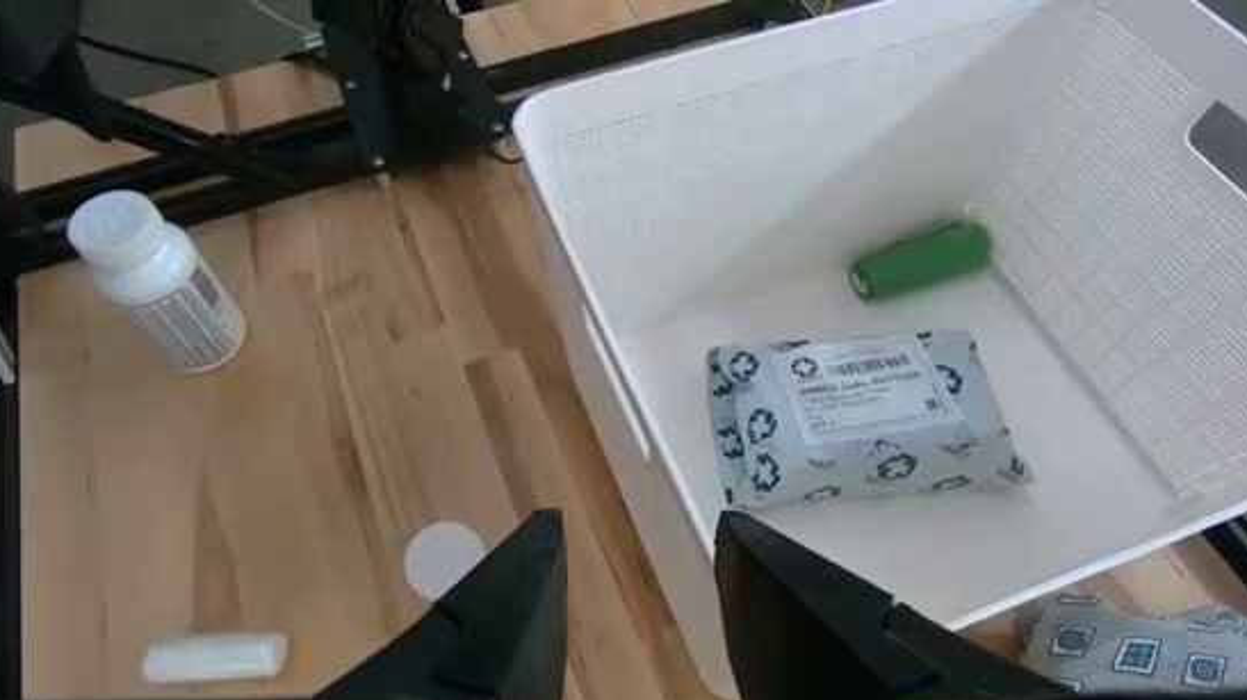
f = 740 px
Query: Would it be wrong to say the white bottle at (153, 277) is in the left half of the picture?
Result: no
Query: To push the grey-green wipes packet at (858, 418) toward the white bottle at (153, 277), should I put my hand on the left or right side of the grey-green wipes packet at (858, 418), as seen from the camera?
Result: right
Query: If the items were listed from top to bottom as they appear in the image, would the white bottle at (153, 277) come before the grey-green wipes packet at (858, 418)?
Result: yes
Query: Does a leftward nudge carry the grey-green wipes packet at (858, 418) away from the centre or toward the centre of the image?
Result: toward the centre
